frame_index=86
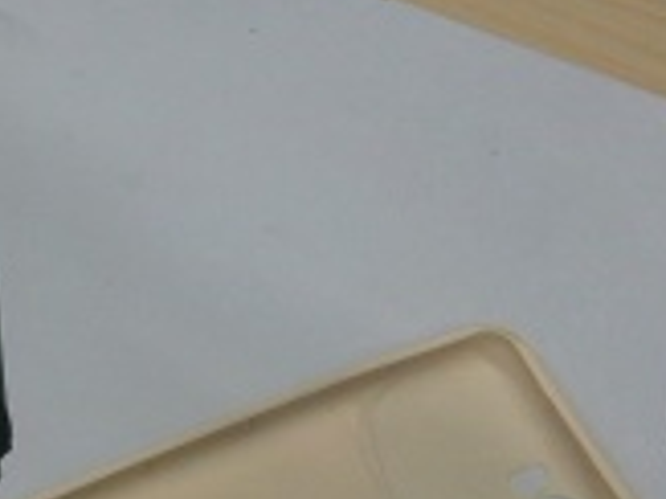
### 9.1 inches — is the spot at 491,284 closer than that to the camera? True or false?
false

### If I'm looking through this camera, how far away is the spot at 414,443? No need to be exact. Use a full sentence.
From the lens, the spot at 414,443 is about 10 inches away.

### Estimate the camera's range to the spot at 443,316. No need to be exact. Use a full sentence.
The spot at 443,316 lies at roughly 11 inches from the camera.

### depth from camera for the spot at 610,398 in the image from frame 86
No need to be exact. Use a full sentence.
Along the camera's viewing axis, the spot at 610,398 in the image from frame 86 is 11 inches out.

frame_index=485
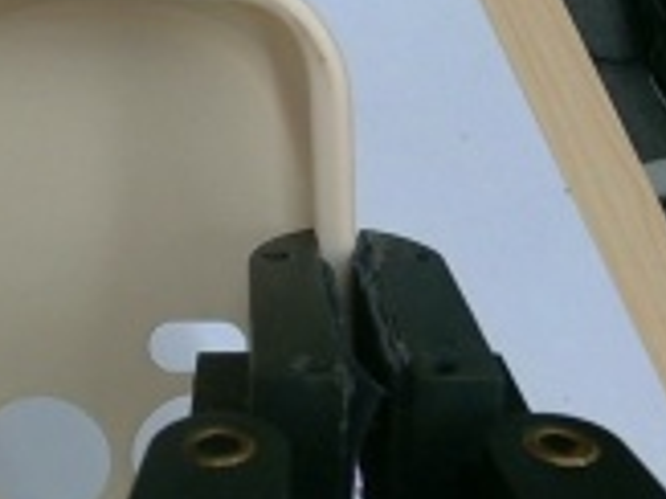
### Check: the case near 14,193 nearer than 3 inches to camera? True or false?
false

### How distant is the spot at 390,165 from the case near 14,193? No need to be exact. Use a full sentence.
The actual distance between the case near 14,193 and the spot at 390,165 is close to 10 inches.

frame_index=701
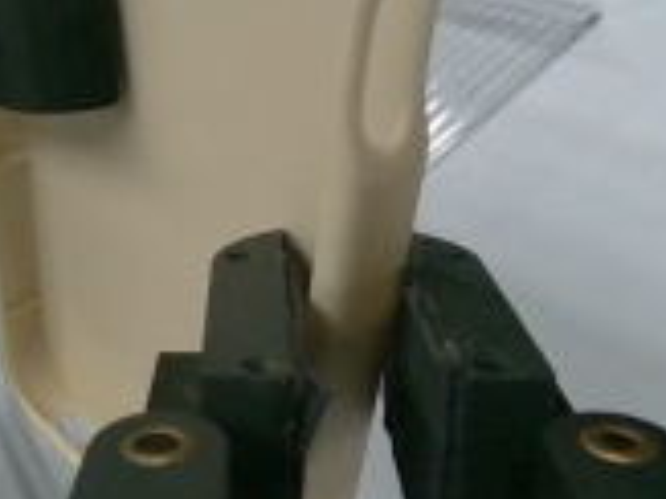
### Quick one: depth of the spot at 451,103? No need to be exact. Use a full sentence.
The distance from the camera to the spot at 451,103 is 14 inches.

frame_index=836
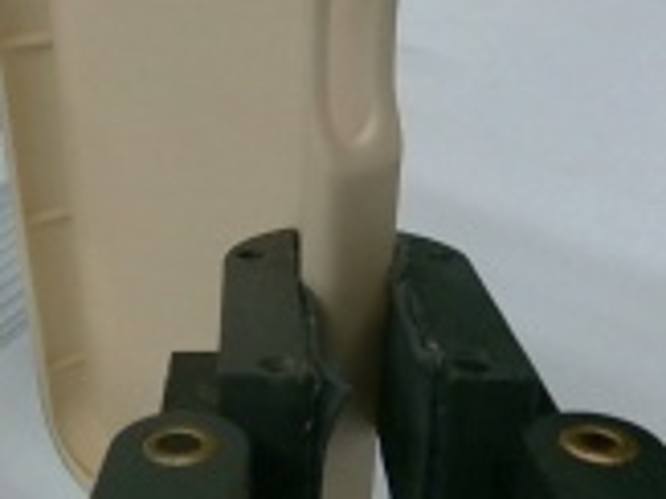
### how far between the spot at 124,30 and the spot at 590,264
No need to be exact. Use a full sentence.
The spot at 124,30 and the spot at 590,264 are 8 inches apart.

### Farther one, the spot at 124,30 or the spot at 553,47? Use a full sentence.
For the spot at 124,30 versus the spot at 553,47, the deeper object is the spot at 553,47.

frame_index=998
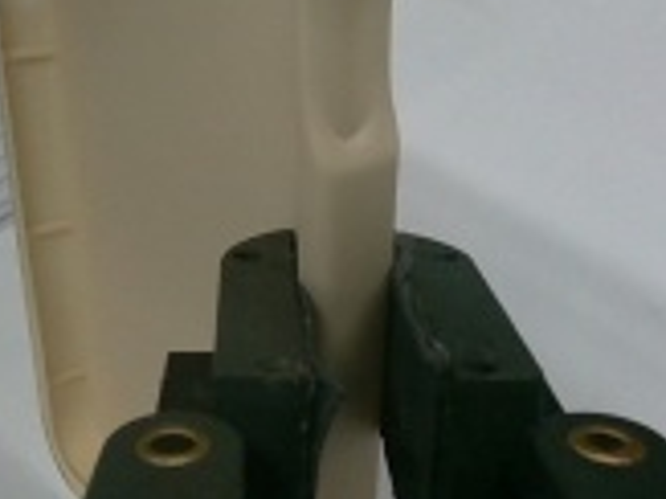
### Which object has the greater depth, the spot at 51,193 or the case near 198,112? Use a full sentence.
Seen from the camera, of the spot at 51,193 and the case near 198,112 the further one is the spot at 51,193.

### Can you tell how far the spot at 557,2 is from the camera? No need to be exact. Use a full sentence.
From the viewpoint of this photo, the spot at 557,2 is 12 inches away.

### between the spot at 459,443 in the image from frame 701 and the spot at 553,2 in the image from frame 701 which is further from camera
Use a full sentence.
Between the spot at 459,443 in the image from frame 701 and the spot at 553,2 in the image from frame 701, the more distant from the lens is the spot at 553,2 in the image from frame 701.

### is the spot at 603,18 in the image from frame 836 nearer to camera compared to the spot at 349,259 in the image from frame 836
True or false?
false

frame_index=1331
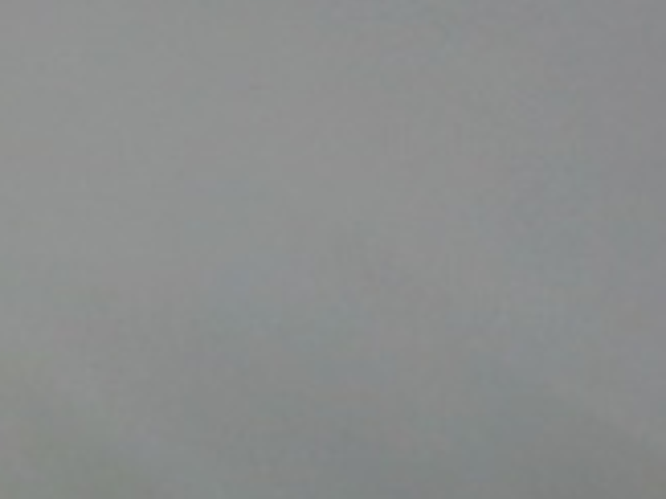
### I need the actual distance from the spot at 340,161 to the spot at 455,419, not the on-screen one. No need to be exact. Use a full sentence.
Taking depth into account, the spot at 340,161 and the spot at 455,419 are 3 inches apart.

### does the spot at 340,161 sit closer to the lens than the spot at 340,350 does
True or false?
false

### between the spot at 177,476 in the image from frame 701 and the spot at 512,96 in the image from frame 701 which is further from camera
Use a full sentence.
Of the pair the spot at 177,476 in the image from frame 701 and the spot at 512,96 in the image from frame 701, the one farther out is the spot at 512,96 in the image from frame 701.

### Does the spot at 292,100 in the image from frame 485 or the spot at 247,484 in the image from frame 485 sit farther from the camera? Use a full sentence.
Ranking the spot at 292,100 in the image from frame 485 and the spot at 247,484 in the image from frame 485 by depth, the farther comes out as the spot at 292,100 in the image from frame 485.

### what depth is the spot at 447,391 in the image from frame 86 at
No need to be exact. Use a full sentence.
The camera is separated from the spot at 447,391 in the image from frame 86 by 11 inches.

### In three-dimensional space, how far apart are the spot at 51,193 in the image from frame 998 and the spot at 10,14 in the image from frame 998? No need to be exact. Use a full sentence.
The spot at 51,193 in the image from frame 998 and the spot at 10,14 in the image from frame 998 sit about 1 inch from each other.

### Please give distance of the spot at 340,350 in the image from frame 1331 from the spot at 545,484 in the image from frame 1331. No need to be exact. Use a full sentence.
Going straight from the spot at 340,350 in the image from frame 1331 to the spot at 545,484 in the image from frame 1331 covers 2 inches.

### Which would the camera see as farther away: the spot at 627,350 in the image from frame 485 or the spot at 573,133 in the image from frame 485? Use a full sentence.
From the camera's viewpoint, the farther of the spot at 627,350 in the image from frame 485 and the spot at 573,133 in the image from frame 485 is the spot at 573,133 in the image from frame 485.

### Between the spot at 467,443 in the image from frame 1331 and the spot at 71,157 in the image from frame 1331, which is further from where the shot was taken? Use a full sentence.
As for the spot at 71,157 in the image from frame 1331 and the spot at 467,443 in the image from frame 1331, the farther away is the spot at 71,157 in the image from frame 1331.

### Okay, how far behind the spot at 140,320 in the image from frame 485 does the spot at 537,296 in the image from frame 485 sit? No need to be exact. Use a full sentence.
Seen from the camera, the spot at 537,296 in the image from frame 485 lies further off than the spot at 140,320 in the image from frame 485 by about 10 inches.

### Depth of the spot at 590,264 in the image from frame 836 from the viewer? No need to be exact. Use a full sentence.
The estimated depth of the spot at 590,264 in the image from frame 836 from the camera is 11 inches.

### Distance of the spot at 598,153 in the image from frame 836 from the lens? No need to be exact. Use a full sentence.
Relative to the camera, the spot at 598,153 in the image from frame 836 sits at a depth of 12 inches.

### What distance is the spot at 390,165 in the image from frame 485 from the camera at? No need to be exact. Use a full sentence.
The spot at 390,165 in the image from frame 485 has a depth from the camera of 14 inches.

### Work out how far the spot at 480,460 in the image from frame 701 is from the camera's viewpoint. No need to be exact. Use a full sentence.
The spot at 480,460 in the image from frame 701 appears at a camera distance of 3 inches.

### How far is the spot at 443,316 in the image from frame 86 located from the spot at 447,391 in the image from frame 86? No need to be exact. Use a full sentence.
The distance separating the spot at 443,316 in the image from frame 86 and the spot at 447,391 in the image from frame 86 is roughly 1 inch.

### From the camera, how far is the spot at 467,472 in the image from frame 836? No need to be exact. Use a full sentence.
The spot at 467,472 in the image from frame 836 lies at roughly 3 inches from the camera.

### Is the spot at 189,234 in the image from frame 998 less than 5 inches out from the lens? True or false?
true

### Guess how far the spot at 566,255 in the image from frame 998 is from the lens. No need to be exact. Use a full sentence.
Seen from the camera, the spot at 566,255 in the image from frame 998 lies at a depth of 9 inches.

